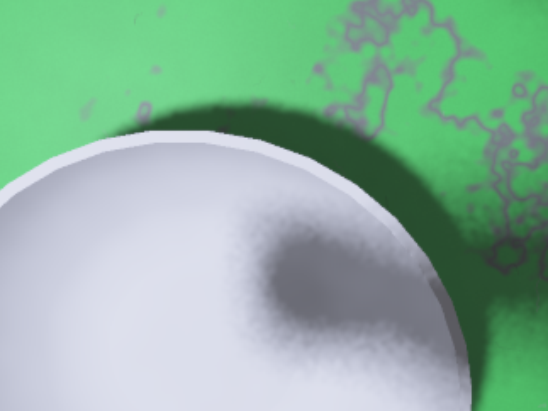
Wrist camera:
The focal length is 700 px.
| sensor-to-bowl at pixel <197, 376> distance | 8.9 in |
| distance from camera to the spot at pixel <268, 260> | 8.5 in |
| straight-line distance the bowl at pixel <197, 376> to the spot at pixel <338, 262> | 2.4 in |
